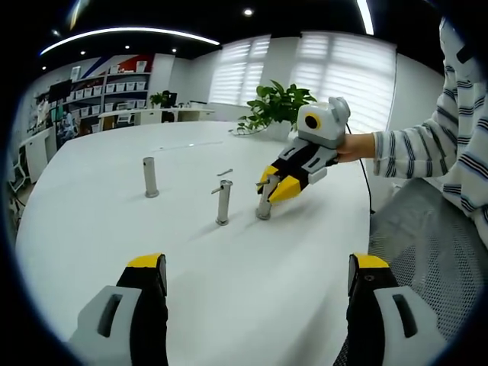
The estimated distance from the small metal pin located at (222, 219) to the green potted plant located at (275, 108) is 0.761m.
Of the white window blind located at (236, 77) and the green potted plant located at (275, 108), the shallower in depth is the green potted plant.
